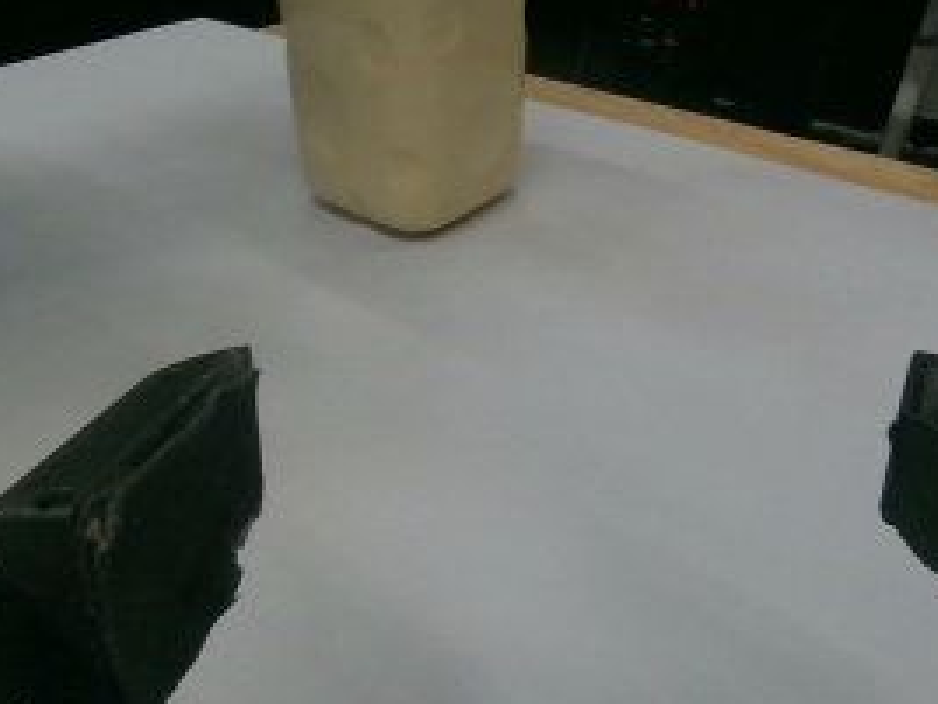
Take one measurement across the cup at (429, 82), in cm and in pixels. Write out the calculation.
True size ≈ 9.8 cm
Edges: (292, 82), (523, 82)
Apparent size = 523 − 292 = 231 px
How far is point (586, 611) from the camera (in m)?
0.187
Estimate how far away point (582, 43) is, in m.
1.602
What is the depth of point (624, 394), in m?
0.253
